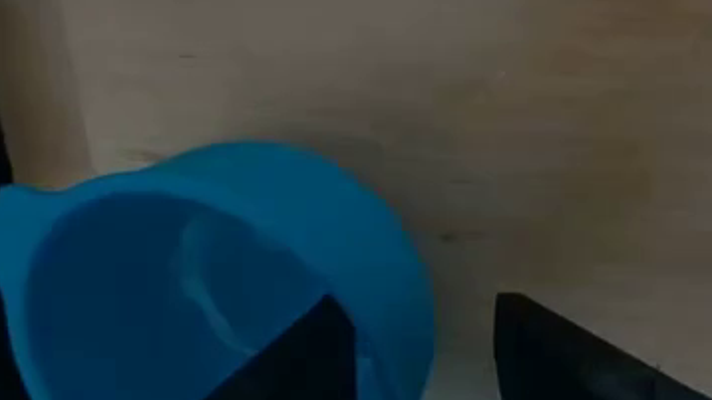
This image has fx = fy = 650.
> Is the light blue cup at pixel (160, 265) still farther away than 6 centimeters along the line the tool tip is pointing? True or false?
false
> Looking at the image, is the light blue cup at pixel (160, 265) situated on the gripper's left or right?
left
